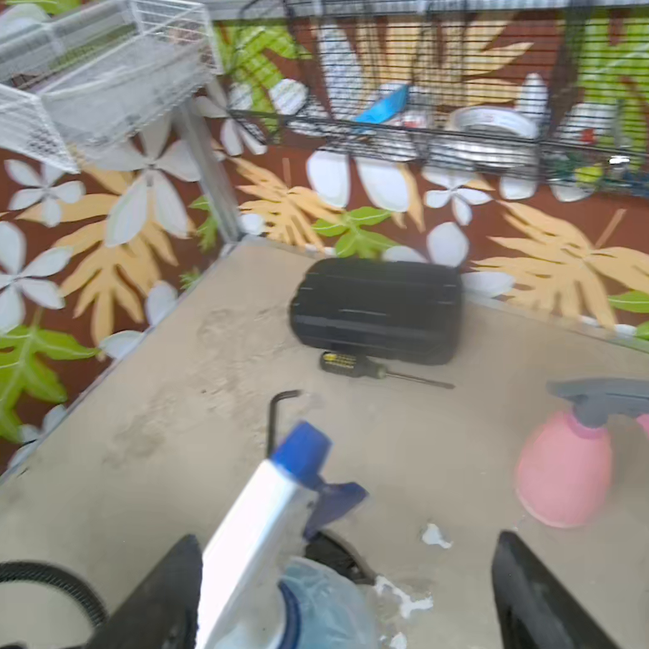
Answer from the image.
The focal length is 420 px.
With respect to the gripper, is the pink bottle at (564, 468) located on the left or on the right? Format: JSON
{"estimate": "right"}
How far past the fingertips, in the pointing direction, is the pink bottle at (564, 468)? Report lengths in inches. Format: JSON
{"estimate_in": 8.9}
